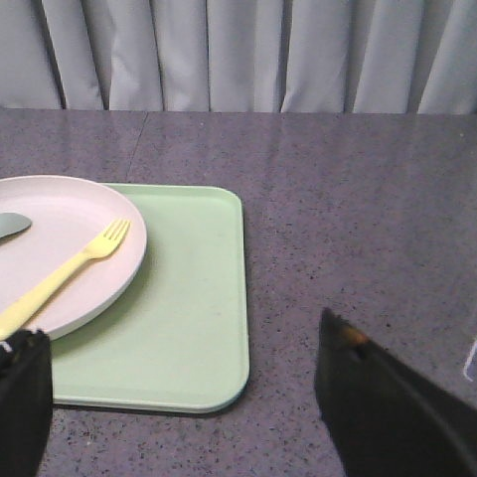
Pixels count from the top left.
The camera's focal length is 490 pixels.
Question: To put the plate at (x=69, y=209) dead centre, is aiming the camera a bit more to the left the correct fix?
Answer: yes

Question: Which direction, left or right, would a camera pan that heads away from the plate at (x=69, y=209)?
Answer: right

